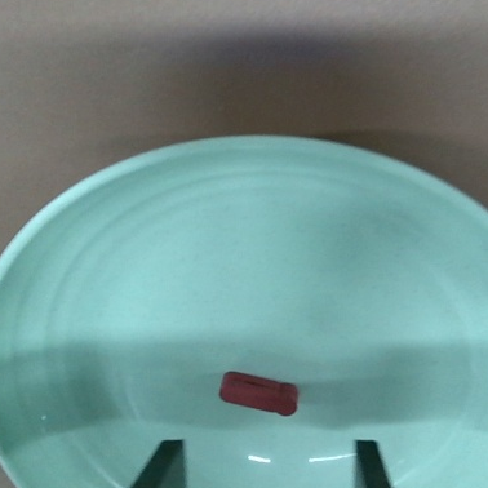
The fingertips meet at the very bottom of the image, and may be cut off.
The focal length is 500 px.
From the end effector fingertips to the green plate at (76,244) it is 92 mm.
